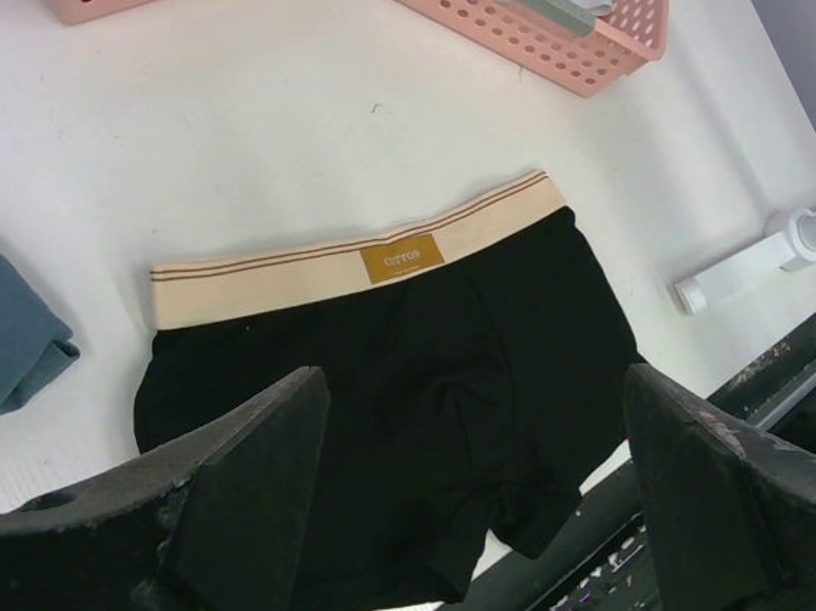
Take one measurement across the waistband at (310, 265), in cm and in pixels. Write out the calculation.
Physical span ≈ 28.7 cm
Opposite edges: (154, 304), (562, 203)
Apparent span = √((562 - 154)² + (304 - 203)²) = 420 px
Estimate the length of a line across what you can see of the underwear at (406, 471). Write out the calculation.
Physical span ≈ 22.0 cm
Opposite edges: (349, 242), (438, 599)
Apparent span = √((438 - 349)² + (599 - 242)²) = 368 px
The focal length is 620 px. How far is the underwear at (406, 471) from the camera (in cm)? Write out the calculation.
Distance from the camera = focal length × physical span / apparent span = 620 × 22.0 / 368 = 37.1 cm
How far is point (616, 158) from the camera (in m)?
0.53
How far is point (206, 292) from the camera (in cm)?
34.4
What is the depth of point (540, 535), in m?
0.39
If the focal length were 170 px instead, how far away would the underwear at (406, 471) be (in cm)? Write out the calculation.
Distance from the camera = focal length × physical span / apparent span = 170 × 22.0 / 368 = 10.2 cm
